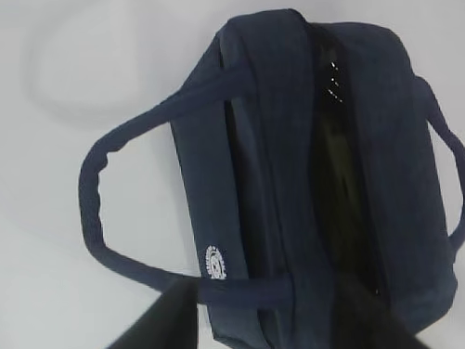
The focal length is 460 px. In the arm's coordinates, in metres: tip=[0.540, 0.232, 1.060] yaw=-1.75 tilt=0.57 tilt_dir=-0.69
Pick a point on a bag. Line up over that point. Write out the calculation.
Bag: pixel (299, 118)
Going straight down, the gripper lands at: (161, 267)
Error right in the image ≈ 0.058 m
Error up in the image ≈ 0.092 m
Image right, in the arm's axes = (cos(yaw), sin(yaw)) = (cos(-1.75), sin(-1.75)) = (-0.178, -0.984)
Image up, in the arm's axes = (-sin(yaw), cos(yaw)) = (0.984, -0.178)
Move = error right × image right + error up × image up = 0.058 × (-0.178, -0.984) + 0.092 × (0.984, -0.178) = (0.080, -0.073) m
New position = tip + move = (0.540, 0.232) + (0.080, -0.073) = (0.620, 0.159) m
Distance to move = √(0.080² + (-0.073)²) = 0.108 m
Lined up before the move (within 0.02 m)? 0.108 ≥ 0.02, so no
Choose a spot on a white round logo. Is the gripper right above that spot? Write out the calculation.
White round logo: pixel (214, 262)
Going straight down, the gripper lands at: (161, 267)
Error right in the image ≈ 0.034 m
Error up in the image ≈ 0.007 m
Image right, in the arm's axes = (cos(yaw), sin(yaw)) = (cos(-1.75), sin(-1.75)) = (-0.178, -0.984)
Image up, in the arm's axes = (-sin(yaw), cos(yaw)) = (0.984, -0.178)
Move = error right × image right + error up × image up = 0.034 × (-0.178, -0.984) + 0.007 × (0.984, -0.178) = (0.001, -0.035) m
New position = tip + move = (0.540, 0.232) + (0.001, -0.035) = (0.541, 0.197) m
Distance to move = √(0.001² + (-0.035)²) = 0.035 m
Lined up (within 0.02 m)? 0.035 ≥ 0.02, so no
